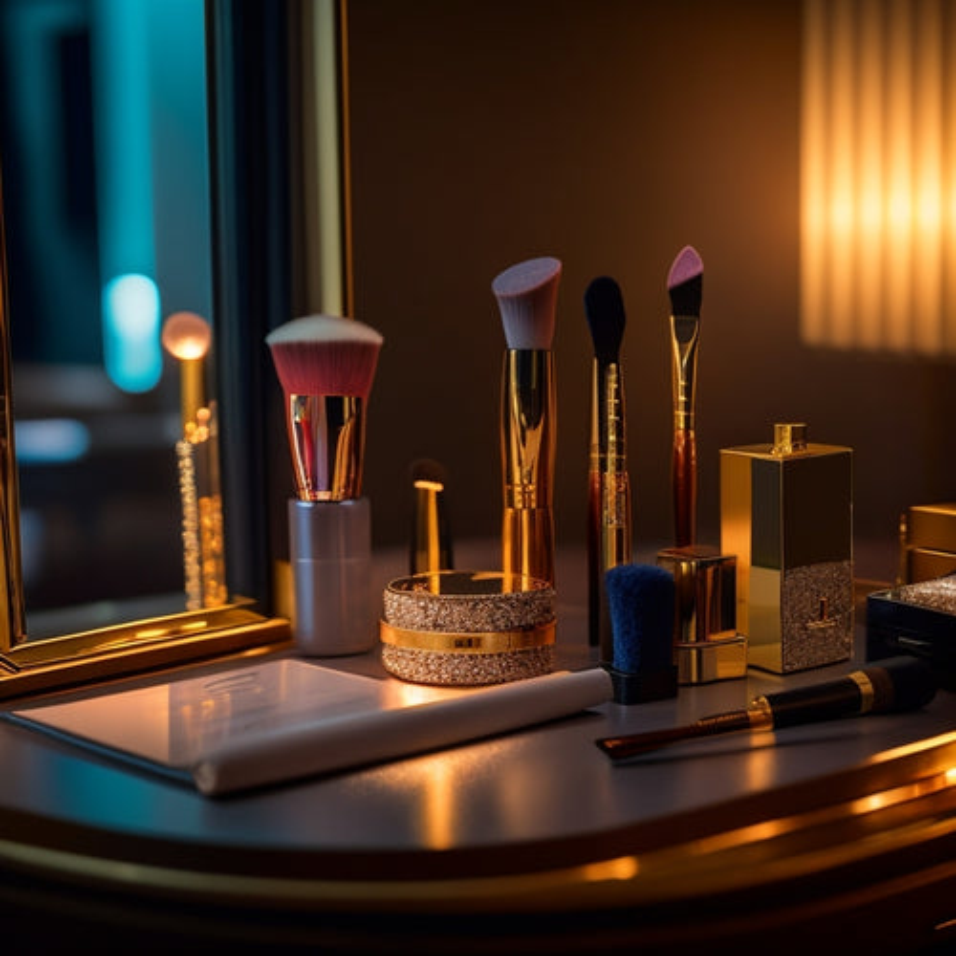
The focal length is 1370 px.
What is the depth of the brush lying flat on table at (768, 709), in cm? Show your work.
Edge pixels: (598, 739), (936, 681)
Physical size across the view ≈ 18.2 cm
Apparent size = √((936 − 598)² + (739 − 681)²) = 343 px
Distance from the camera = focal length × physical size ÷ apparent size = 1370 × 18.2 ÷ 343 = 72.7 cm
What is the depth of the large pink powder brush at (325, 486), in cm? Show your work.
Edge pixels: (325, 315), (325, 657)
Physical size across the view ≈ 22.1 cm
Apparent size = 657 − 315 = 342 px
Distance from the camera = focal length × physical size ÷ apparent size = 1370 × 22.1 ÷ 342 = 88.5 cm
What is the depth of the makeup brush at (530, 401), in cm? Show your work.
Edge pixels: (526, 259), (518, 580)
Physical size across the view ≈ 21.3 cm
Apparent size = √((526 − 518)² + (580 − 259)²) = 321 px
Distance from the camera = focal length × physical size ÷ apparent size = 1370 × 21.3 ÷ 321 = 90.9 cm
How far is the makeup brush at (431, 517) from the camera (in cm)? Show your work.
Edge pixels: (429, 459), (428, 572)
Physical size across the view ≈ 8.0 cm
Apparent size = √((429 − 428)² + (572 − 459)²) = 113 px
Distance from the camera = focal length × physical size ÷ apparent size = 1370 × 8.0 ÷ 113 = 97.0 cm
